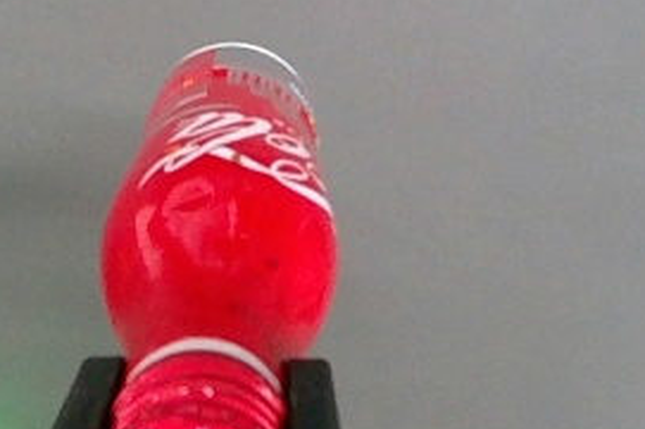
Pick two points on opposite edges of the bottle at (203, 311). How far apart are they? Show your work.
True size ≈ 3.8 cm
Edges: (107, 311), (324, 313)
Size in pixels = sqrt((324 - 107)^2 + (313 - 311)^2) = 217 px
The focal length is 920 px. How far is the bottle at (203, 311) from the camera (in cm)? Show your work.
Distance from the camera = focal length * true size / size in pixels = 920 * 3.8 / 217 = 16.1 cm
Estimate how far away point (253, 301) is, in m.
0.148
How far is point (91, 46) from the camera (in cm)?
64.0
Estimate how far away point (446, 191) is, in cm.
66.5
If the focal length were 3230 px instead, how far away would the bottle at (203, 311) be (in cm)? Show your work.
Distance from the camera = focal length * true size / size in pixels = 3230 * 3.8 / 217 = 56.6 cm
